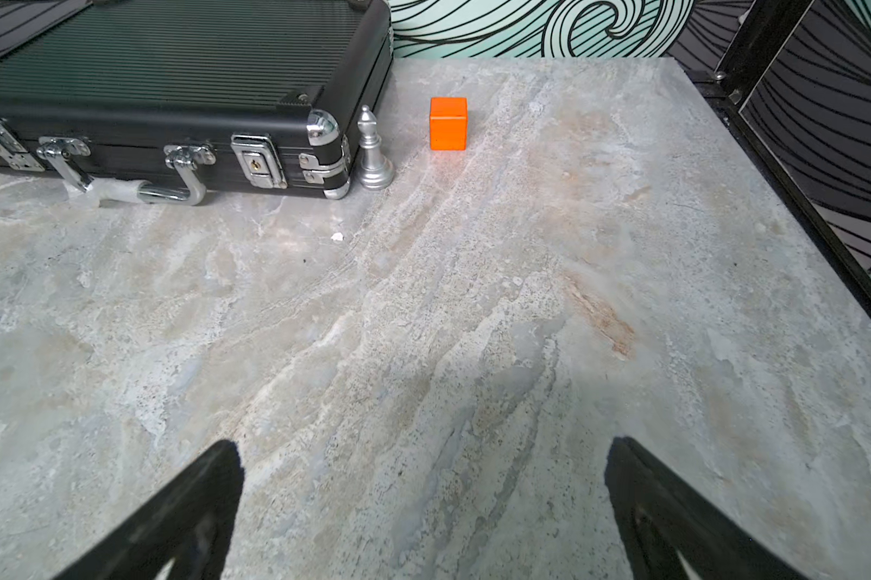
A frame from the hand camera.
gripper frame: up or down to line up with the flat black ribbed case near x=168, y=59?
To aim directly at the flat black ribbed case near x=168, y=59, the end effector must shift, in its own frame, up.
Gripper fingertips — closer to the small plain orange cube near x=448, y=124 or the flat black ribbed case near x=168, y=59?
The small plain orange cube is nearest.
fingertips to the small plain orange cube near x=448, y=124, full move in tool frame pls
Go 2.2 cm right, 4.1 cm up and 23.9 cm forward.
